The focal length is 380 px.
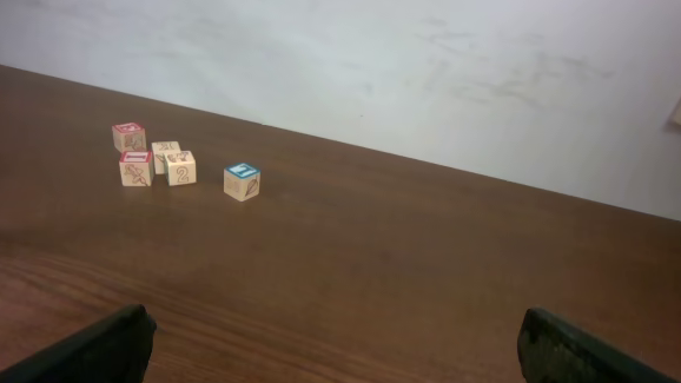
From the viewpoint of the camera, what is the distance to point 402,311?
1.106 feet

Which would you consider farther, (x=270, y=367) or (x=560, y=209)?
(x=560, y=209)

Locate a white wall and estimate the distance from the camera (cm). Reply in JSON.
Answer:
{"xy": [431, 45], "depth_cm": 54.0}

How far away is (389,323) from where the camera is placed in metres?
0.322

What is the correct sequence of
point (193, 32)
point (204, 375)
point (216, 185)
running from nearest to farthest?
point (204, 375) < point (216, 185) < point (193, 32)

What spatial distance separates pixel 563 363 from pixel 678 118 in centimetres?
62.0

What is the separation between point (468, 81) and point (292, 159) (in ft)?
0.916

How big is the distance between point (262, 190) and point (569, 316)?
352 millimetres

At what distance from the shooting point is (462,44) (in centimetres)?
53.2

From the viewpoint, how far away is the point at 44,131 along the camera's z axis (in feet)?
1.663

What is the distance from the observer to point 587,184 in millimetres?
594

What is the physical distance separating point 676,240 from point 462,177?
298 millimetres

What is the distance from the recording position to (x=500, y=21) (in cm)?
51.0

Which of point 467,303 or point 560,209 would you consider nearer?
point 467,303

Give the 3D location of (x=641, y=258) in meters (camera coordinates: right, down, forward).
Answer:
(0.374, 0.083, 0.479)

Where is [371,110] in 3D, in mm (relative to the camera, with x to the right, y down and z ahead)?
(49, -129, 604)

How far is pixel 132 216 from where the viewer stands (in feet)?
1.262

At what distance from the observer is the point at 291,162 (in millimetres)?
548
